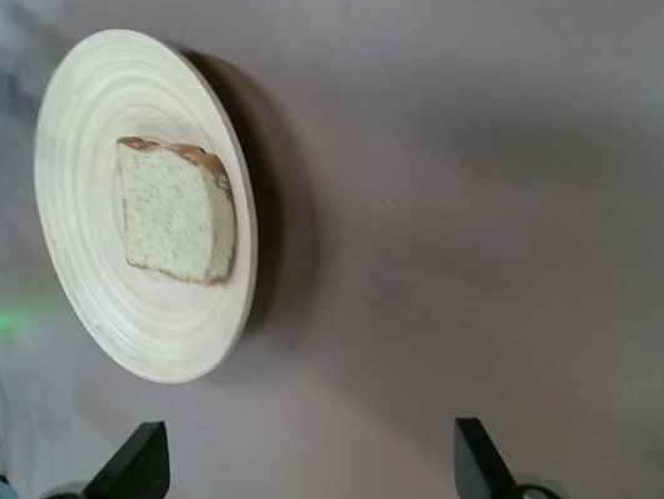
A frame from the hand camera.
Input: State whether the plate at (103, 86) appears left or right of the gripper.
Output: Pretty sure it's left.
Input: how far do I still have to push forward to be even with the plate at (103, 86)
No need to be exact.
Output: Around 11 in forward.
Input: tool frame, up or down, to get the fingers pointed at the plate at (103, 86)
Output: The gripper should go up.
